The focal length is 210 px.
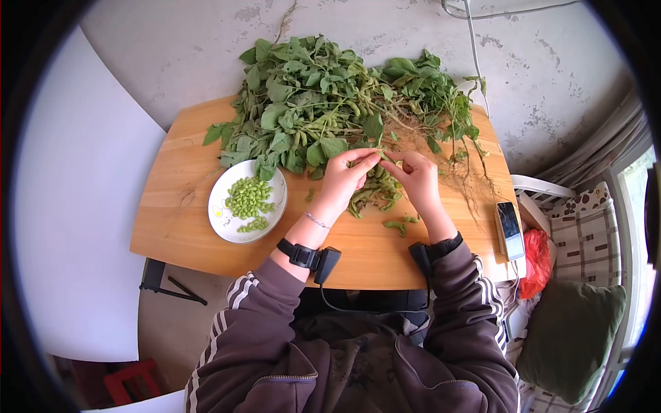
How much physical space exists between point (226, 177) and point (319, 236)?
0.29 meters

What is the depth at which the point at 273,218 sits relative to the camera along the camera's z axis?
17.29 inches

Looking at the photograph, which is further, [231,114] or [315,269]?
[231,114]

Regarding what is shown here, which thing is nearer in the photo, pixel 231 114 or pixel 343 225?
pixel 343 225

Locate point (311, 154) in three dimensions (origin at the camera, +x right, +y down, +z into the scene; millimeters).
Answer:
(-63, -141, 465)

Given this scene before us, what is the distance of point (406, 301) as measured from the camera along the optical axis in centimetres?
53.1

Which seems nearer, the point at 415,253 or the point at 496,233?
the point at 415,253

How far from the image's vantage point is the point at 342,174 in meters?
0.37

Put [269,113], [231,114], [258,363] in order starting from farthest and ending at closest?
[231,114] > [269,113] > [258,363]

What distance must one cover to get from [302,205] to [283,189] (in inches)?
2.18

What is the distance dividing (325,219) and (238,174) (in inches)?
10.57

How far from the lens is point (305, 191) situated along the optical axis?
473 millimetres

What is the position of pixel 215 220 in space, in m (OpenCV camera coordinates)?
(-0.283, 0.009, 0.427)

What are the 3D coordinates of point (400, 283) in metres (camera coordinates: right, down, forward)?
(0.126, 0.139, 0.409)

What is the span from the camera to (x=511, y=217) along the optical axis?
15.96 inches

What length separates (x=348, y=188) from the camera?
1.206 ft

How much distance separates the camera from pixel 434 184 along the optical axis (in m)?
0.34

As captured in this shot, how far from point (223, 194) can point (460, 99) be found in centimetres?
66.8

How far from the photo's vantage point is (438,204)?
34.8 cm

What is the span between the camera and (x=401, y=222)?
436 mm

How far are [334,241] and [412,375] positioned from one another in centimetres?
30.2

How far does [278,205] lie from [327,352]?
31.0 cm

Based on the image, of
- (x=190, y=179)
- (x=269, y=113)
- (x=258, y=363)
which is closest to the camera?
(x=258, y=363)
